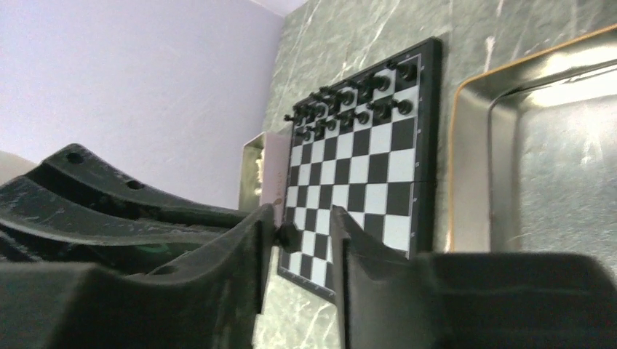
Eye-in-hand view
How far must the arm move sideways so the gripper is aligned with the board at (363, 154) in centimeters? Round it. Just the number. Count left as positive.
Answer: -6
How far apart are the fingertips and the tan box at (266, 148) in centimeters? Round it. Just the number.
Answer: 40
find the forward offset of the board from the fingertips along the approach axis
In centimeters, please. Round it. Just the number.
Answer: 17
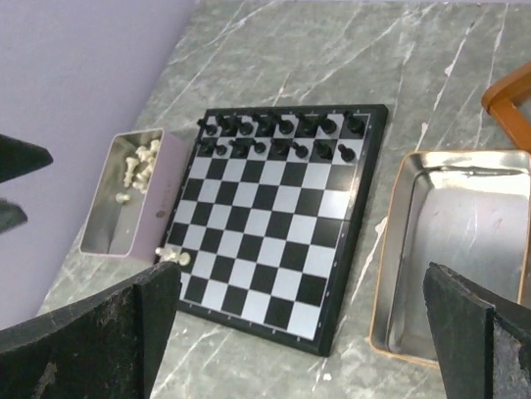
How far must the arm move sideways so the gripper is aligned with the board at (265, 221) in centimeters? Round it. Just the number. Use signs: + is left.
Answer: 6
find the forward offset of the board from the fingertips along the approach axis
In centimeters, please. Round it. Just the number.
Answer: 24
